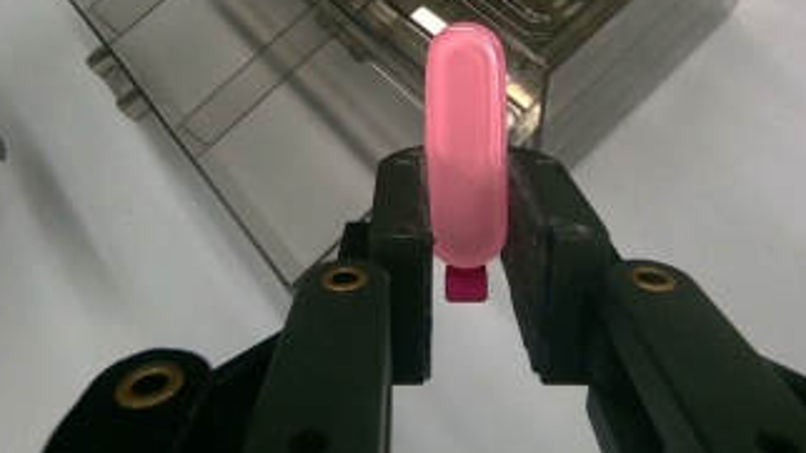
(1) How wide is the small pink rounded plastic capsule at (464, 58), for grasping purposes, in mm? Tell me briefly.
Solution: Just about 13 millimeters.
(2) Tell me the actual length of the small pink rounded plastic capsule at (464, 58). (in mm) Tell me briefly.
Solution: Looks like 46 millimeters.
(3) How far is the small pink rounded plastic capsule at (464, 58) from me, looking through this camera, in mm? Answer in a sentence.
Solution: That's 86 millimeters.
